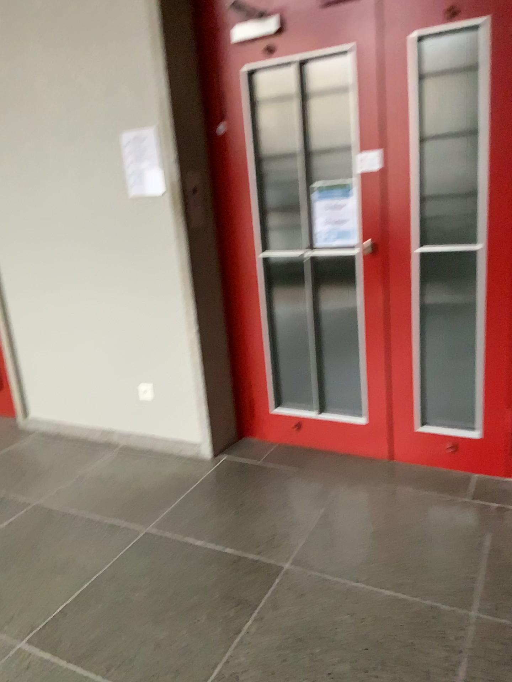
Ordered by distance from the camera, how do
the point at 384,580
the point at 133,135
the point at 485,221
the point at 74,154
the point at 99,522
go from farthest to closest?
the point at 74,154 → the point at 133,135 → the point at 99,522 → the point at 485,221 → the point at 384,580

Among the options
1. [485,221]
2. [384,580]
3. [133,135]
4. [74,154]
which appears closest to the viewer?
[384,580]

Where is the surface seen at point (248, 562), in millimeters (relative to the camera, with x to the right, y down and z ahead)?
(-27, 891, 2203)

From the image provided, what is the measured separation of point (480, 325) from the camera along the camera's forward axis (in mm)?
2469

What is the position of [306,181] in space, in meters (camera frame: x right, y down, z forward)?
(0.25, -0.73, 2.72)

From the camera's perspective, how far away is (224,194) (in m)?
2.88

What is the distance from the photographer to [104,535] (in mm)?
2459

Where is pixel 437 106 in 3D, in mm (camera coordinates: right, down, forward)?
(1485, -1848, 4602)

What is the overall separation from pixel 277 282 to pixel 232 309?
1.02 ft

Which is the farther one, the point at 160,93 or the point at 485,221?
the point at 160,93

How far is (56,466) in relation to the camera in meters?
3.15

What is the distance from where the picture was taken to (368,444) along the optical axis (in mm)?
2898

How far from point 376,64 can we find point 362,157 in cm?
38

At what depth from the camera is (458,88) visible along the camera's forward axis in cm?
452

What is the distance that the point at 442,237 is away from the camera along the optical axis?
15.4 feet

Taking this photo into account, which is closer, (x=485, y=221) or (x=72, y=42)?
(x=485, y=221)

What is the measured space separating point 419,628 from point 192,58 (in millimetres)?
2592

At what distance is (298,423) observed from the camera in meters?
3.07

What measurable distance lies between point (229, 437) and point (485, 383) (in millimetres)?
1418

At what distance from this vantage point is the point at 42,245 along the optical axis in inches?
128

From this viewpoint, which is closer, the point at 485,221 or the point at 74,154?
the point at 485,221

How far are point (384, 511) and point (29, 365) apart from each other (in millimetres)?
2359

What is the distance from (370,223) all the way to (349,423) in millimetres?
1026
